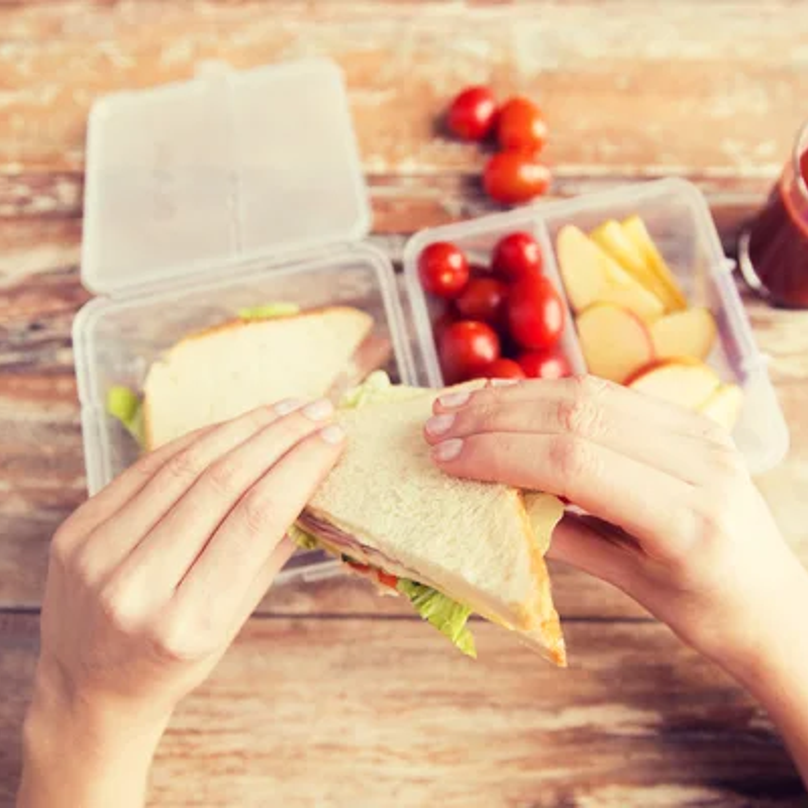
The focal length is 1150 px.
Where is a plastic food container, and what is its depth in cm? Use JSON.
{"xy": [219, 231], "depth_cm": 53.5}
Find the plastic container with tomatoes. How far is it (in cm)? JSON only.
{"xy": [588, 213], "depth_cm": 52.7}
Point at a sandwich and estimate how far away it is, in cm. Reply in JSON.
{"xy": [433, 526], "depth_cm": 41.4}
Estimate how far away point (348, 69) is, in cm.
56.1
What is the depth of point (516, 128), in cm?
52.9
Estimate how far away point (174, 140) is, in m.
0.550
